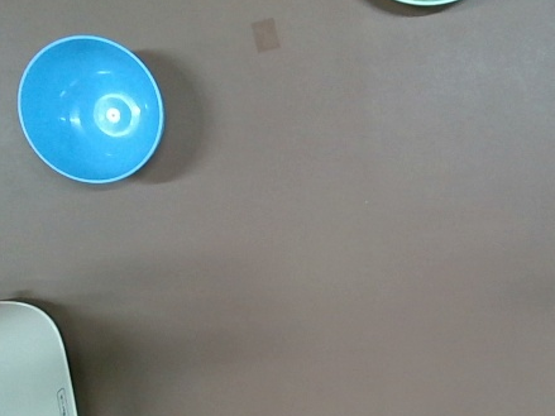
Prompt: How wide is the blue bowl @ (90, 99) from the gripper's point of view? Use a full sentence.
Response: Side to side, the width of the blue bowl @ (90, 99) is about 13.5 cm.

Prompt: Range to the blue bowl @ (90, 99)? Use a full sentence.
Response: The distance from the camera to the blue bowl @ (90, 99) is 49.6 cm.

